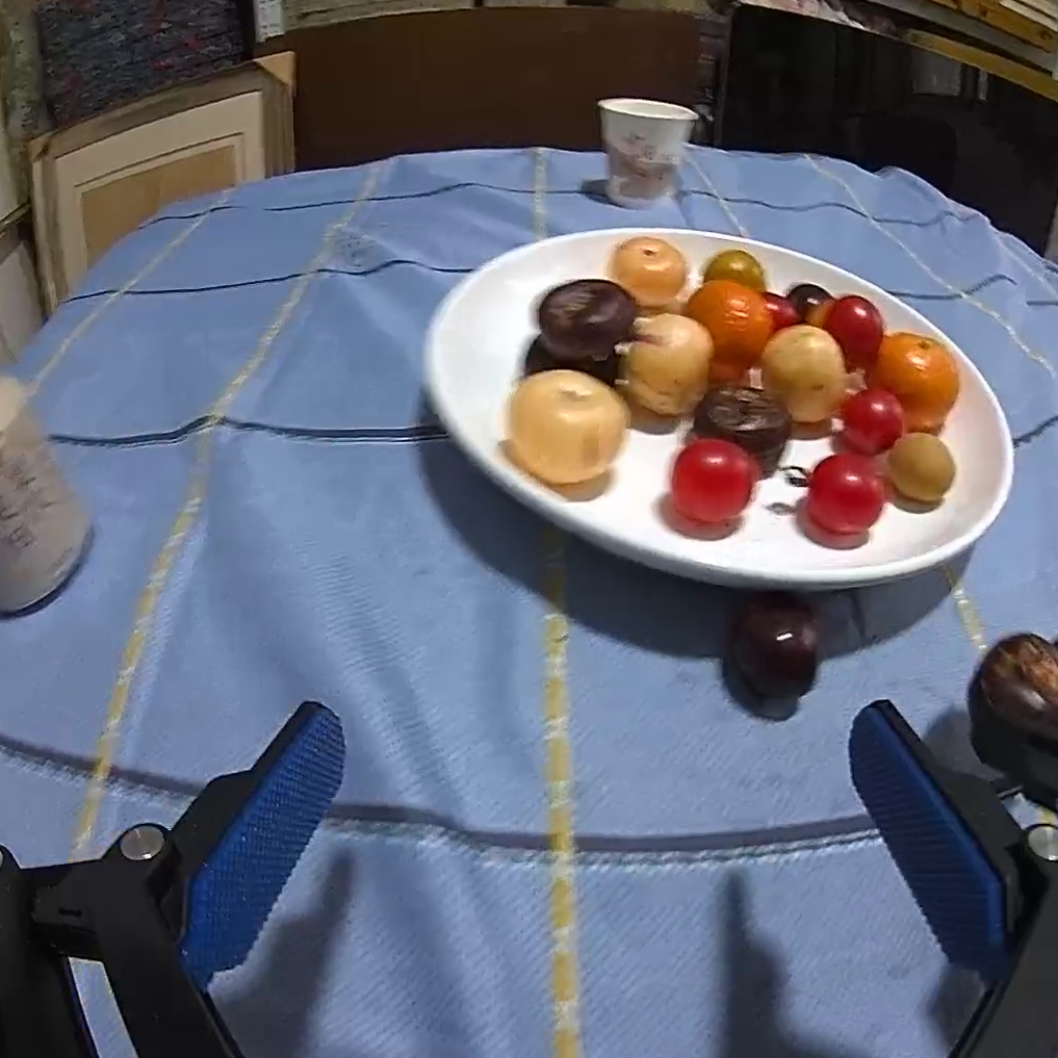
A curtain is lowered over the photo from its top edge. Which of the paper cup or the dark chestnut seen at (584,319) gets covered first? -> The paper cup.
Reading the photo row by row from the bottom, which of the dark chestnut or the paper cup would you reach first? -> The dark chestnut.
